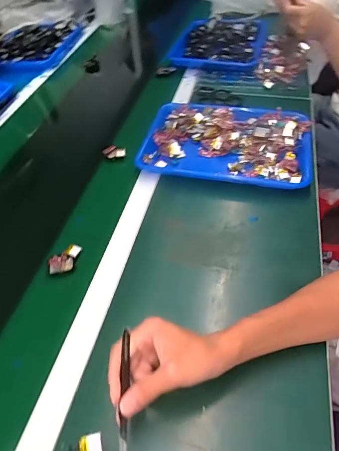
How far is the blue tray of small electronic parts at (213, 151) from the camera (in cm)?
72.1
